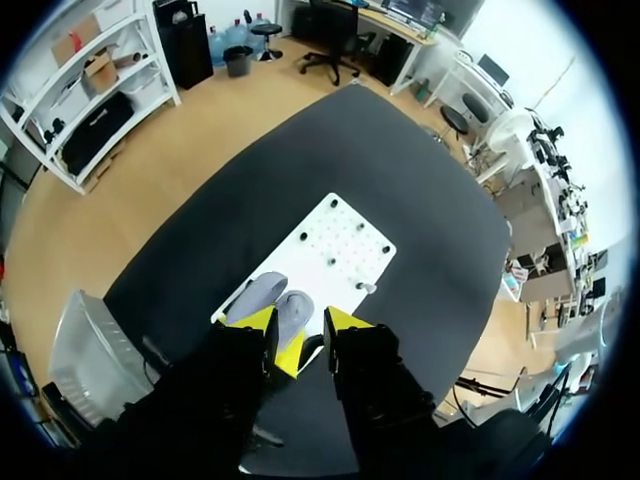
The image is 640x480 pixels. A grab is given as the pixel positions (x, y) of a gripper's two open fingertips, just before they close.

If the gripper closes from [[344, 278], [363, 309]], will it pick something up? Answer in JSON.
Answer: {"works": false, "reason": "slips"}

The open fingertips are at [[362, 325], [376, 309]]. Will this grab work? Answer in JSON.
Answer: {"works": false, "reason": "misses"}

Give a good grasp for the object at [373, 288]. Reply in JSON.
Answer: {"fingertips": [[356, 295], [369, 279]]}

